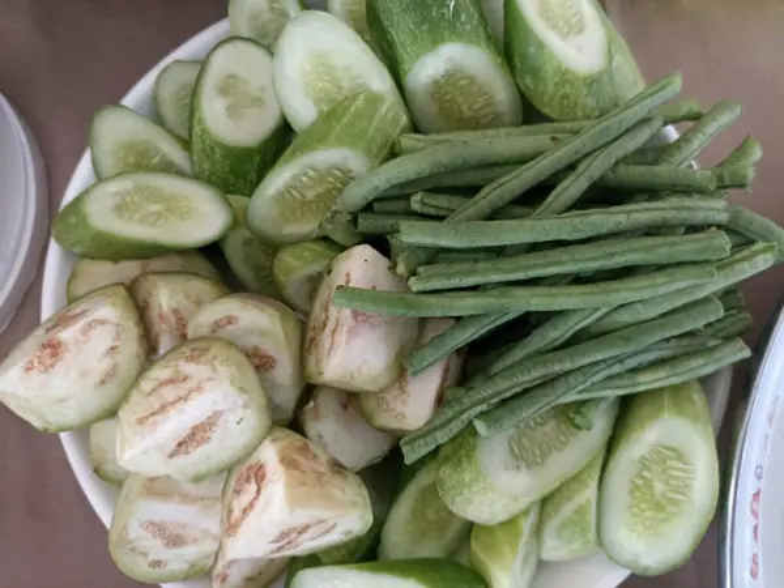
[request] Edge to edge, how wide is the cut eggplant at x=192, y=412?
[reply] 4.1 cm, roughly.
[request] Real size comparison: the long green bean at x=575, y=259 versus the cucumber at x=659, y=480. Which is bigger?
[reply] The long green bean is bigger in reality.
[request] What is the depth value of the long green bean at x=575, y=259?
[reply] Approximately 40.7 cm.
[request] Estimate how far the green vegetable at x=235, y=118 lies from the long green bean at x=575, y=259 in the physical scene.
[reply] Roughly 13.5 cm.
[request] dist the cut eggplant at x=192, y=412 to the cucumber at x=659, y=480?
[reply] It comes to 15.4 cm.
[request] Would a 6 cm slot accommodate the green vegetable at x=235, y=118 widthwise?
[reply] yes
[request] To pick up the cucumber at x=659, y=480, how wide is it across?
[reply] 3.8 cm or so.
